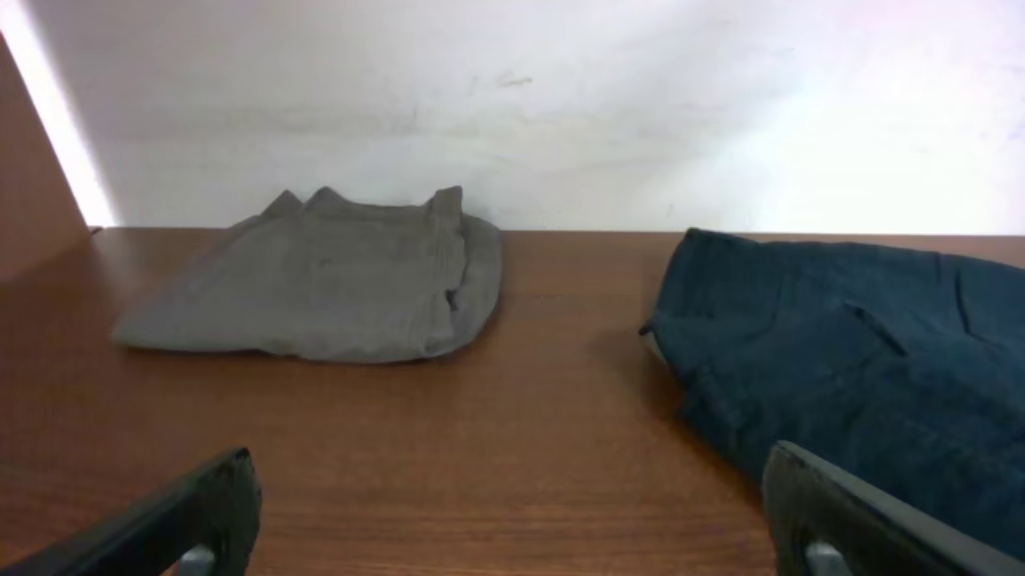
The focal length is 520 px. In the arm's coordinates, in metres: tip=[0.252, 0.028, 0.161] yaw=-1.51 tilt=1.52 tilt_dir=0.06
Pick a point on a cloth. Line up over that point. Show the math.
Cloth: pixel (340, 280)
Where the gripper would land: below the image
Offset right in the image ≈ -0.159 m
Offset up in the image ≈ 0.346 m
Image right, in the arm's axes = (cos(yaw), sin(yaw)) = (cos(-1.51), sin(-1.51)) = (0.061, -0.998)
Image up, in the arm's axes = (-sin(yaw), cos(yaw)) = (0.998, 0.061)
Move = offset right × image right + offset up × image up = -0.159 × (0.061, -0.998) + 0.346 × (0.998, 0.061) = (0.336, 0.180) m
Target = tip + move = (0.252, 0.028) + (0.336, 0.180) = (0.588, 0.208) m
Distance to move = √(0.336² + 0.180²) = 0.381 m
Lined up already (within 0.02 m)? 0.381 ≥ 0.02, so no
